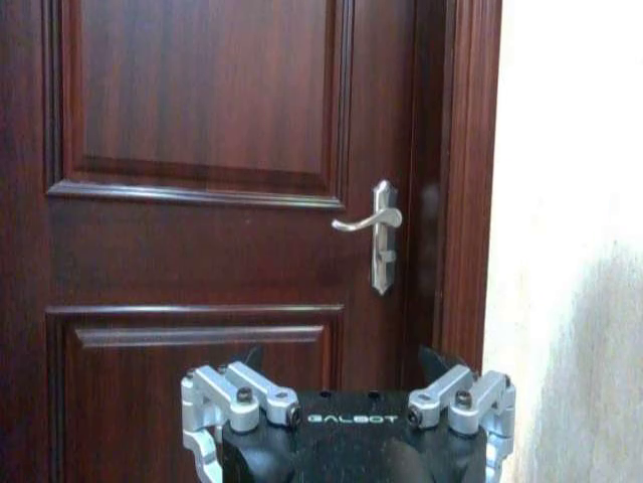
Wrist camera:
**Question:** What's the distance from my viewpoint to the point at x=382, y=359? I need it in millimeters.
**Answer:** about 593 millimetres

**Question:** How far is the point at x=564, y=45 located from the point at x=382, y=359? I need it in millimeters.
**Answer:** about 492 millimetres

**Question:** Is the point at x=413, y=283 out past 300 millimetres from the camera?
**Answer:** yes

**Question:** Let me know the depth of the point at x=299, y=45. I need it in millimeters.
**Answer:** about 537 millimetres

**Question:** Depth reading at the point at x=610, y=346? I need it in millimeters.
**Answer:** about 582 millimetres

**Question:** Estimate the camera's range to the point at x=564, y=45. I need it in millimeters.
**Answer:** about 531 millimetres

